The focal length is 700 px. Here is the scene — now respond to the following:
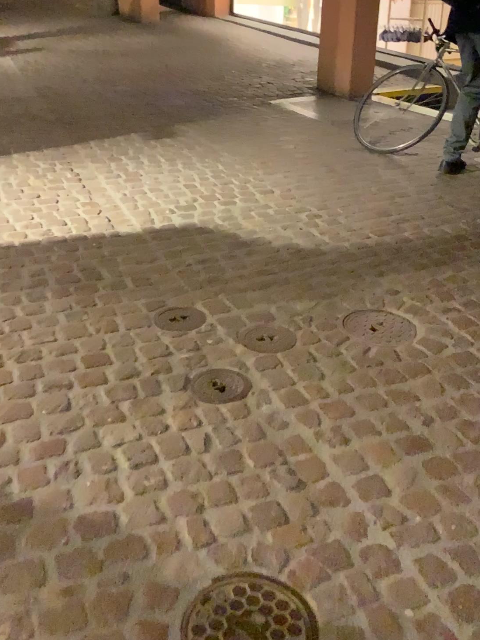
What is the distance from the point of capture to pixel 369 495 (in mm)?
1869

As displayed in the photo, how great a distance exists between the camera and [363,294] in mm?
2878

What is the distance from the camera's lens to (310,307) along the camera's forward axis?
9.08 ft

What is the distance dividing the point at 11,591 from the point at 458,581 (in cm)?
100

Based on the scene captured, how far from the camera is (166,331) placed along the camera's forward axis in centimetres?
258

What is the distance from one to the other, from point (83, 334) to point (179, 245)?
2.90 ft

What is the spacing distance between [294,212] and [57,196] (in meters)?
1.29

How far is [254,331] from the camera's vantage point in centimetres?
260

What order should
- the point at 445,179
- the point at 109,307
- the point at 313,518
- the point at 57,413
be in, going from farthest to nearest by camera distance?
1. the point at 445,179
2. the point at 109,307
3. the point at 57,413
4. the point at 313,518

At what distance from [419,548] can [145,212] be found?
2.37 m

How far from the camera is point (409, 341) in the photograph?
2567 mm

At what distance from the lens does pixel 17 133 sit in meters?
4.67

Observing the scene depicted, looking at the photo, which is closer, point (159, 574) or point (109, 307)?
point (159, 574)

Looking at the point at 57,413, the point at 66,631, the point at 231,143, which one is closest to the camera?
the point at 66,631

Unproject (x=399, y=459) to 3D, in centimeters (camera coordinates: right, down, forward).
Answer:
(45, 39, 200)

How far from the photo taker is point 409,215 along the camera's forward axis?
145 inches

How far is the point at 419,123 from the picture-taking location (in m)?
4.76

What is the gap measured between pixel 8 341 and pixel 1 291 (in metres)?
0.40

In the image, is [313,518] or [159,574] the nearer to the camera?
[159,574]

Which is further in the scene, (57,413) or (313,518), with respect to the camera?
(57,413)

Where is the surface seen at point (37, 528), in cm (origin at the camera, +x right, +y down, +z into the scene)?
(-49, 50, 171)

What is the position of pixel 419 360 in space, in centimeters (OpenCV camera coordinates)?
(62, 14, 245)

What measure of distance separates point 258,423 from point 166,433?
0.28 meters
